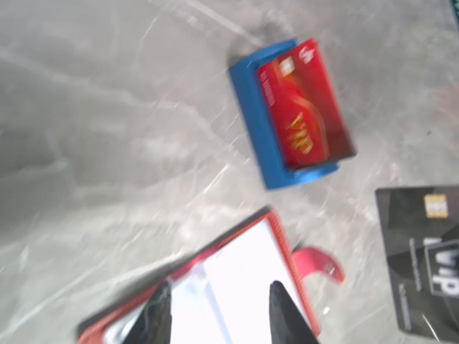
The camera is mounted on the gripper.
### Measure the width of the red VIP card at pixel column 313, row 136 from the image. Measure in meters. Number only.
0.051

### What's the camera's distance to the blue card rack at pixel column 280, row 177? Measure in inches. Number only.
8.8

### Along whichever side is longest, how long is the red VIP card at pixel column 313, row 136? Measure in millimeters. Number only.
86

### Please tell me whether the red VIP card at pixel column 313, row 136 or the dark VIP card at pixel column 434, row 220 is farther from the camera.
red VIP card

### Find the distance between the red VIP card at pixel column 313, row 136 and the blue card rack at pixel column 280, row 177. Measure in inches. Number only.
1.6

